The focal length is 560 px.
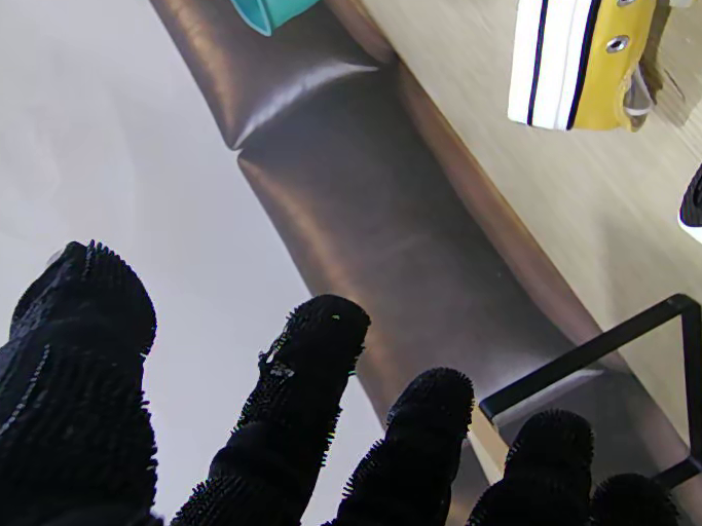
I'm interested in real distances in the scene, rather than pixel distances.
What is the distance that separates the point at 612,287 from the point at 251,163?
0.40 meters

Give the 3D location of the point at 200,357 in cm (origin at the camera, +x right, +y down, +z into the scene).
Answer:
(-15.9, 9.9, 58.4)

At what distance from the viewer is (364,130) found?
2.135 ft

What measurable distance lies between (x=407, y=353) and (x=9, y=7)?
671 millimetres

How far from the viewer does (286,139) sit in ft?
2.16

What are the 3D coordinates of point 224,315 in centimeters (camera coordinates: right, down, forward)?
(-13.6, 5.7, 59.6)

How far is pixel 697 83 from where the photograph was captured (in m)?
0.27

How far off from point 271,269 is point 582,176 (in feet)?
1.07

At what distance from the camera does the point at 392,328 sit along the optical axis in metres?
0.57

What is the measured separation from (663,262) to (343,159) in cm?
35.9

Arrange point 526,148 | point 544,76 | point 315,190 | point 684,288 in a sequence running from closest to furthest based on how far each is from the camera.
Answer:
point 544,76 < point 684,288 < point 526,148 < point 315,190

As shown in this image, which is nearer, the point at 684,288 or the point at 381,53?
the point at 684,288

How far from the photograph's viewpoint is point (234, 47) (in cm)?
69.2

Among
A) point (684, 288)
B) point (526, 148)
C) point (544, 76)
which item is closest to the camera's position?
point (544, 76)

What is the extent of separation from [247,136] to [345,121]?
118 mm

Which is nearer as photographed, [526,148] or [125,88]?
[526,148]

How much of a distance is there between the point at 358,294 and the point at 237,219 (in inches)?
6.41

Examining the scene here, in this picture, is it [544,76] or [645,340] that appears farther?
[645,340]

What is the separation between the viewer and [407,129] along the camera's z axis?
0.65 metres

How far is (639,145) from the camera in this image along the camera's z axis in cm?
33.7

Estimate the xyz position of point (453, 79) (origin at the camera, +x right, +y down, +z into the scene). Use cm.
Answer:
(9.8, -17.7, 54.9)

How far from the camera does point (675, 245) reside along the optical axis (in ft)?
1.16

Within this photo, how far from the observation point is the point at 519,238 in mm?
580
